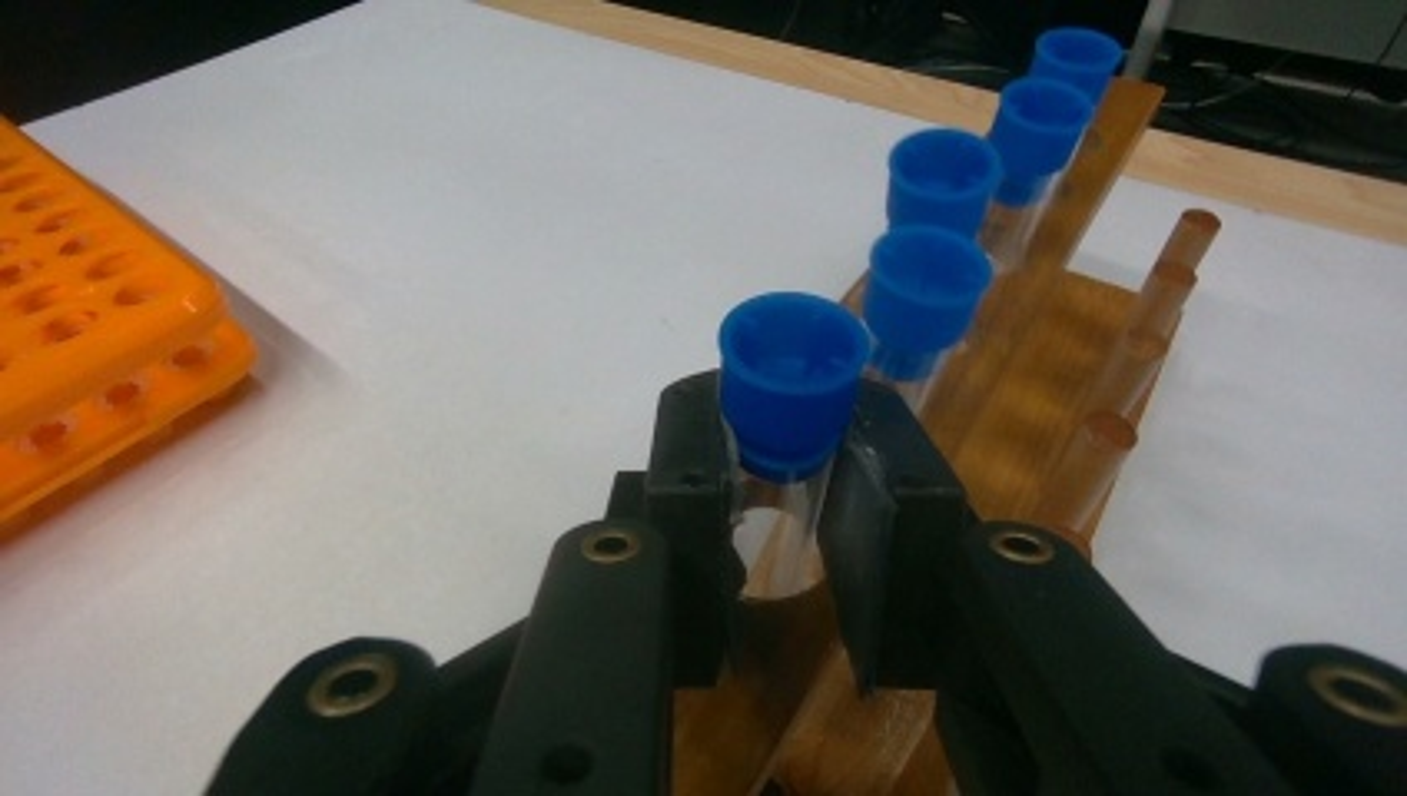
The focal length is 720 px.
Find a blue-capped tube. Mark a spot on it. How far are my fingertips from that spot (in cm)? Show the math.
Where the fingertips would meet: pixel (759, 439), depth ≈ 11.2 cm
Blue-capped tube: pixel (794, 343), depth ≈ 8.3 cm
Forward = object depth - fingertip depth = 8.3 - 11.2 = -2.9 cm
Right of the fingertips ≈ 0.2 cm
Down from the fingertips ≈ -1.3 cm
Distance = √(forward² + right² + down²) = √((-2.9)² + 0.2² + (-1.3)²) = 3.2 cm
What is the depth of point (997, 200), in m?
0.142
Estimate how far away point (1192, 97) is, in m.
1.651
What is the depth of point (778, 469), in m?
0.084
